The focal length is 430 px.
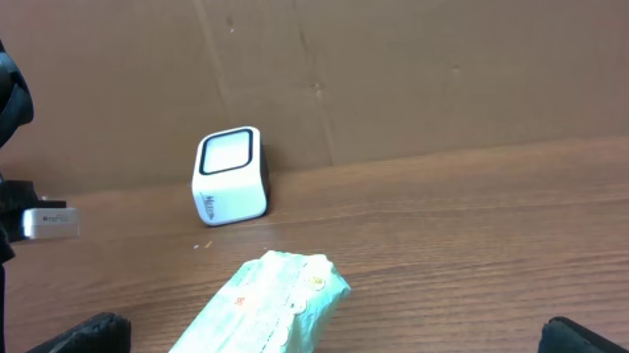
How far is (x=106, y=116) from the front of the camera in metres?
0.73

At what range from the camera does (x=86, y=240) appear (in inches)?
24.29

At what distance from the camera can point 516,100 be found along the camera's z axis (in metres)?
0.55

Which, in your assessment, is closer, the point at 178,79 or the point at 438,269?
the point at 438,269

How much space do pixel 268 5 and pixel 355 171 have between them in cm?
25.5

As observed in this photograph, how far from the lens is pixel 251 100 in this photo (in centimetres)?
64.9

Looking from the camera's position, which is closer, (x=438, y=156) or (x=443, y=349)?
(x=443, y=349)

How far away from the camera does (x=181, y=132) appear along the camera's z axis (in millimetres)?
707

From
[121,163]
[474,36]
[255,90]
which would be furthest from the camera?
[121,163]

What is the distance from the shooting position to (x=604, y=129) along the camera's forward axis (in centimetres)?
53.6

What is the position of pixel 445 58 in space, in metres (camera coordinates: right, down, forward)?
(0.170, -0.153, 0.548)

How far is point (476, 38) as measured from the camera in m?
0.53

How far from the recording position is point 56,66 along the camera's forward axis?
71.2 centimetres

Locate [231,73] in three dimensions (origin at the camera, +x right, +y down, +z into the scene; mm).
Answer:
(-121, -152, 635)

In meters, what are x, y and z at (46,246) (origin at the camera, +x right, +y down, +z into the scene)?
(-0.381, 0.101, 0.625)

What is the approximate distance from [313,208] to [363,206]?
66 mm

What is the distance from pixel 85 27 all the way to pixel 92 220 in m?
0.29

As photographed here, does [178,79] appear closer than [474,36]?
No

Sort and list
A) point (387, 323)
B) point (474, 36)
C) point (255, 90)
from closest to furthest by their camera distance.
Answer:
point (387, 323), point (474, 36), point (255, 90)

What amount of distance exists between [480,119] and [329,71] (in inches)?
8.59

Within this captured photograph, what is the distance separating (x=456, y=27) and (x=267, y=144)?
12.73 inches

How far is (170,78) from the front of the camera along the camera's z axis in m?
0.67

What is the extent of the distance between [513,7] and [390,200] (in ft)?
0.91
